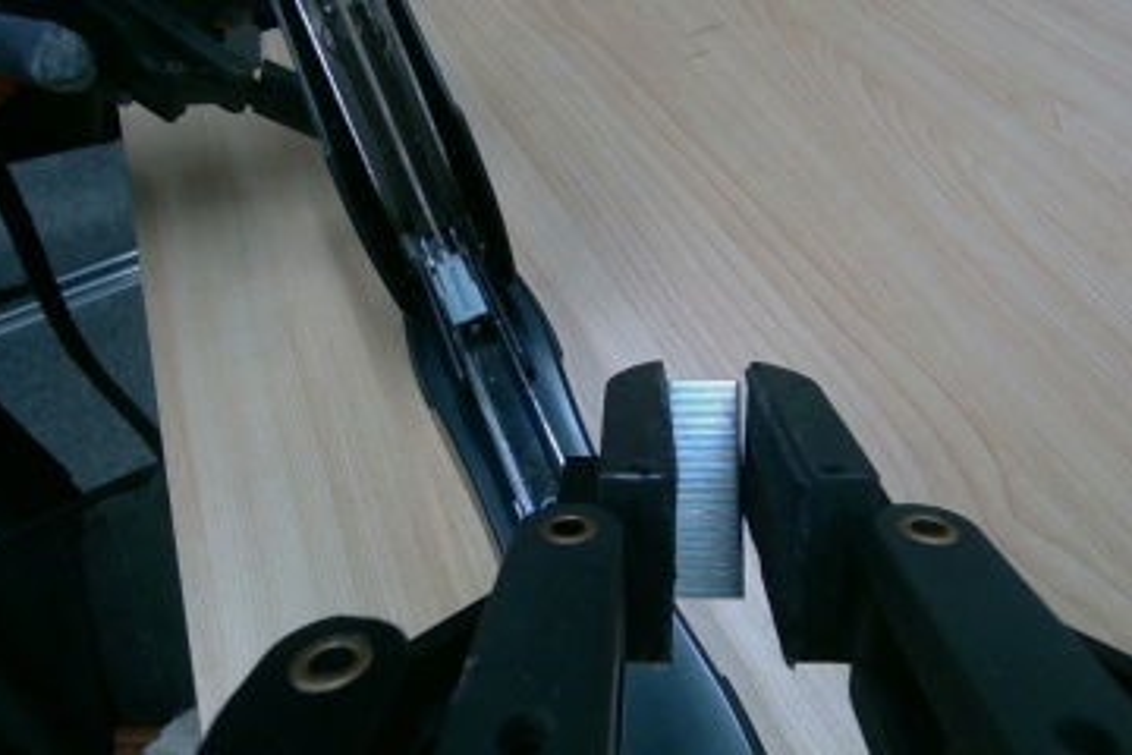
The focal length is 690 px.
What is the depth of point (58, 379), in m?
1.036
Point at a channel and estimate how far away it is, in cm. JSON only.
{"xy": [466, 338], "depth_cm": 22.7}
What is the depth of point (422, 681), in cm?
6.1
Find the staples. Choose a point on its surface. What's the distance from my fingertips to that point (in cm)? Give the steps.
Where the fingertips would meet: at (700, 416), depth ≈ 11.2 cm
Staples: at (705, 479), depth ≈ 10.0 cm
Forward = object depth - fingertip depth = 10.0 - 11.2 = -1.2 cm
Right of the fingertips ≈ 0.0 cm
Down from the fingertips ≈ 0.8 cm
Total distance = sqrt(forward^2 + right^2 + down^2) = sqrt((-1.2)^2 + 0.0^2 + 0.8^2) = 1.4 cm
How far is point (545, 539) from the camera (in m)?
0.068
